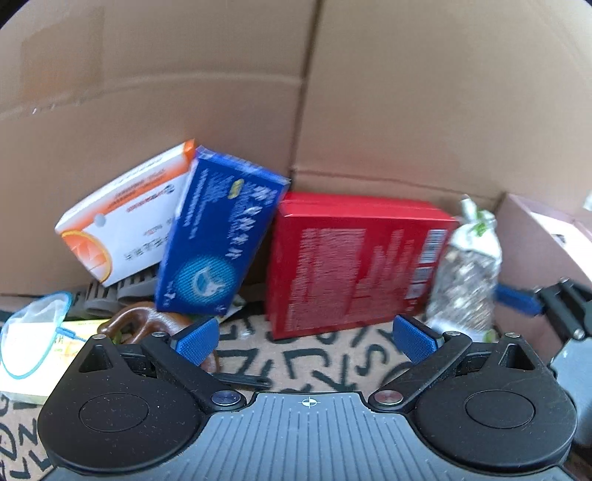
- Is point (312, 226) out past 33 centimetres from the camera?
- no
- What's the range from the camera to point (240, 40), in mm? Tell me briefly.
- Measured from the camera, point (240, 40) is 117 millimetres away.
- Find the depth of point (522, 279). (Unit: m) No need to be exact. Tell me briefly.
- The depth of point (522, 279) is 0.21 metres.
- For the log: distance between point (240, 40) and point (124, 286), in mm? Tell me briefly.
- Measured in 3D, the distance from point (240, 40) to point (124, 286) is 178 millimetres.
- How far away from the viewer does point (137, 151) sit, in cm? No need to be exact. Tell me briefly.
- Point (137, 151) sits 14 centimetres from the camera.
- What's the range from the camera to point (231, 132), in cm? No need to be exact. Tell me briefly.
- Point (231, 132) is at a depth of 15 centimetres.
